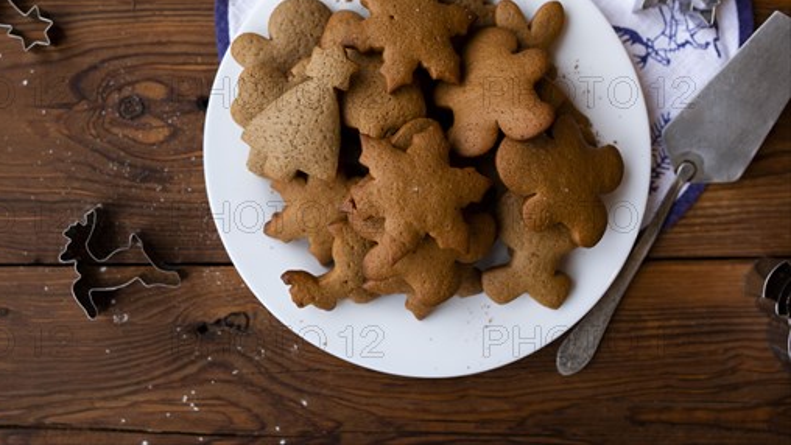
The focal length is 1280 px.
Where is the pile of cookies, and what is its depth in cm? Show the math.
Position in the image: (421, 142)
Endpoints: (246, 33), (592, 245)
Span in the image = √((592 - 246)² + (245 - 33)²) = 406 px
Real span ≈ 23.1 cm
Distance from the camera = focal length × real span / span in the image = 1280 × 23.1 / 406 = 72.8 cm
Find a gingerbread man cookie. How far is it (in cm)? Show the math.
Position in the image: (561, 179)
Endpoints: (506, 139), (606, 215)
Span in the image = √((606 - 506)² + (215 - 139)²) = 126 px
Real span ≈ 7.1 cm
Distance from the camera = focal length × real span / span in the image = 1280 × 7.1 / 126 = 72.1 cm
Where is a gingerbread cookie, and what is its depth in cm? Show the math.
Position in the image: (416, 195)
Endpoints: (383, 140), (458, 254)
Span in the image = √((458 - 383)² + (254 - 140)²) = 136 px
Real span ≈ 7.5 cm
Distance from the camera = focal length × real span / span in the image = 1280 × 7.5 / 136 = 70.6 cm
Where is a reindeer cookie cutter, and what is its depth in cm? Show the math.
Position in the image: (94, 262)
Endpoints: (64, 248), (175, 287)
Span in the image = √((175 - 64)² + (287 - 248)²) = 118 px
Real span ≈ 7.3 cm
Distance from the camera = focal length × real span / span in the image = 1280 × 7.3 / 118 = 79.2 cm
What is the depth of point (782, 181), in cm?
80.8
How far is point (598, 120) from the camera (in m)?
0.760
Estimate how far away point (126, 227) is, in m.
0.804
